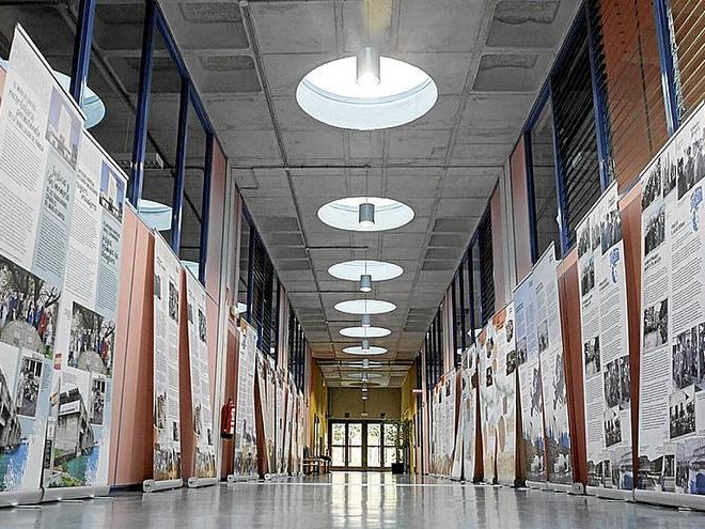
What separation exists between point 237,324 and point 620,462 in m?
6.90

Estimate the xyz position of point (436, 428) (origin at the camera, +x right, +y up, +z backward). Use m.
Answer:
(1.93, -3.75, -17.23)

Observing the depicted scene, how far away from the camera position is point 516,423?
8246 mm

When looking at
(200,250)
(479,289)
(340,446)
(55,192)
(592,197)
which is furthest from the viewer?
(340,446)

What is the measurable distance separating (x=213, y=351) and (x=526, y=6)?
542cm

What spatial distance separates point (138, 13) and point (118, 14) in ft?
0.62

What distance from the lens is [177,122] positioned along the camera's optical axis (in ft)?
28.1

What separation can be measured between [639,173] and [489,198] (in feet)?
19.2

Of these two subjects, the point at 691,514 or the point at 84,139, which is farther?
the point at 84,139

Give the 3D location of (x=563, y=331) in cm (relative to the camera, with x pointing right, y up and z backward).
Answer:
(186, -60, -656)

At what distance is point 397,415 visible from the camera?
37307 mm

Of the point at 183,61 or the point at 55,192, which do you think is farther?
the point at 183,61

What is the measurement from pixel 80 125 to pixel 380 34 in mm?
3223

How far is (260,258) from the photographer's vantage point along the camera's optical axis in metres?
13.4

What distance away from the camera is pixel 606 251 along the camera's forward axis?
5.27m

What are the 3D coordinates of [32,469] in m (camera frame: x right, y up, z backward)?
(-1.61, -1.03, -3.91)

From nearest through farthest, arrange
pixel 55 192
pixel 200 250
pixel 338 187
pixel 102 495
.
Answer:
pixel 55 192, pixel 102 495, pixel 200 250, pixel 338 187

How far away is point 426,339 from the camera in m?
21.5

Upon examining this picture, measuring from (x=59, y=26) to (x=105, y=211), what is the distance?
8.33 ft

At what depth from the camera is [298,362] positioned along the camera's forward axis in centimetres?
2046

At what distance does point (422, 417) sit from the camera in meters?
21.9

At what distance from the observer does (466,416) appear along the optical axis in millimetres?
12119

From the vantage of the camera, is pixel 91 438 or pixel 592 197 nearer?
pixel 91 438
